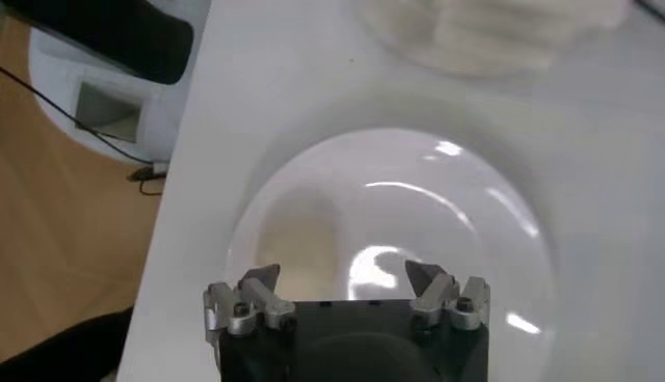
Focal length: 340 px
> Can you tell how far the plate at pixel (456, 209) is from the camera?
The estimated depth of the plate at pixel (456, 209) from the camera is 34.6 centimetres.
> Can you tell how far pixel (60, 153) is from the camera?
The estimated depth of pixel (60, 153) from the camera is 113.6 centimetres.
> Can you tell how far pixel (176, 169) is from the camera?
The estimated depth of pixel (176, 169) from the camera is 35.2 centimetres.
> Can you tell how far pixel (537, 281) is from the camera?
The estimated depth of pixel (537, 281) from the camera is 33.3 centimetres.
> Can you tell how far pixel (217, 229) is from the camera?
The estimated depth of pixel (217, 229) from the camera is 35.0 centimetres.
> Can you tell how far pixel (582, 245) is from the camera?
The estimated depth of pixel (582, 245) from the camera is 35.1 centimetres.
